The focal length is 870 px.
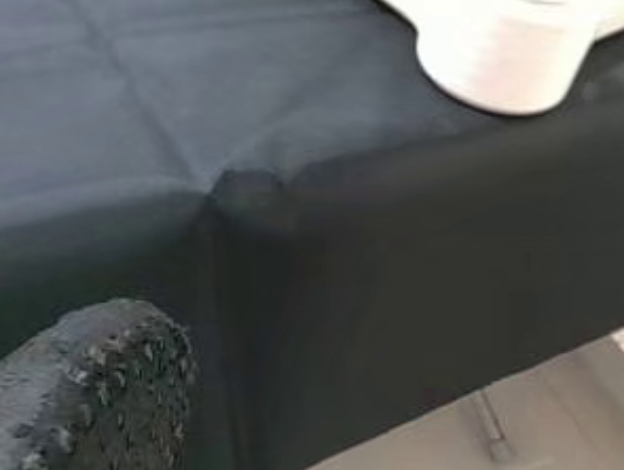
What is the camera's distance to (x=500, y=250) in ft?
0.89

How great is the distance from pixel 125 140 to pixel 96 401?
0.549 feet

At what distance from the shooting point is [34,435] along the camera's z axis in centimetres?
7.0

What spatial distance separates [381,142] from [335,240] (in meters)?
0.03

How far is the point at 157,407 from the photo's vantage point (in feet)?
0.30

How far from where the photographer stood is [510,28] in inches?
9.47

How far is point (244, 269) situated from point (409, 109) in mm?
70

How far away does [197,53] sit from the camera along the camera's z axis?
270 mm

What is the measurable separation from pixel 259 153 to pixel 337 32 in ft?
0.23

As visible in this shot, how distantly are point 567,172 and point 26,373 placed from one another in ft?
0.73

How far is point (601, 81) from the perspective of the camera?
0.28 meters

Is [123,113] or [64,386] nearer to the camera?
[64,386]

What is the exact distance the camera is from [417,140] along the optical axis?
247 millimetres

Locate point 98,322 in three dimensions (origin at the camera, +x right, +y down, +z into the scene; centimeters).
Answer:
(-2.1, 0.9, 8.9)

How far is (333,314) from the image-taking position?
253 mm

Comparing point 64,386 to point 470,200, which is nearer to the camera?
point 64,386

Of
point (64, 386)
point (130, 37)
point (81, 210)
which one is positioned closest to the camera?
point (64, 386)

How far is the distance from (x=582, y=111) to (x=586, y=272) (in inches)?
2.40

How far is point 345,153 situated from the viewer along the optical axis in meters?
0.24

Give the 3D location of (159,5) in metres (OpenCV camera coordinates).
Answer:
(-0.049, -0.074, 0.288)

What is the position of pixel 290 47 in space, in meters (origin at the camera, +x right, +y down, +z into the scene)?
(-0.006, -0.059, 0.277)

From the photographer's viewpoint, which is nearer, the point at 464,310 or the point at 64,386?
the point at 64,386

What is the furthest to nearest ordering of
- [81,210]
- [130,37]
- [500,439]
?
1. [500,439]
2. [130,37]
3. [81,210]
